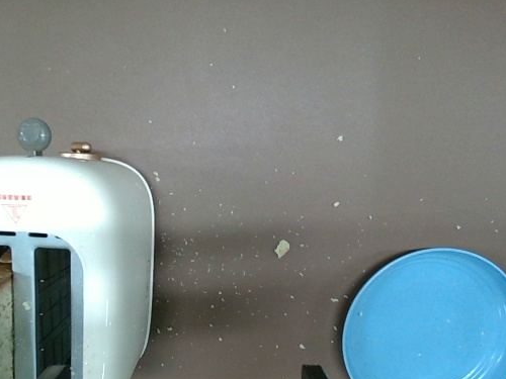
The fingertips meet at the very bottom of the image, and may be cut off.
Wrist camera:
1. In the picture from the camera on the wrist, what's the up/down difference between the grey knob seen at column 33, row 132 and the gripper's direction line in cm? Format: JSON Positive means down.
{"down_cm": -11.7}
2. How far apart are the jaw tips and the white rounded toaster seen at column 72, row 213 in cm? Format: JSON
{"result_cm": 14.5}
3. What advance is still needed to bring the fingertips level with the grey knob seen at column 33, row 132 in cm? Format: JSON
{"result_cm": 11.9}
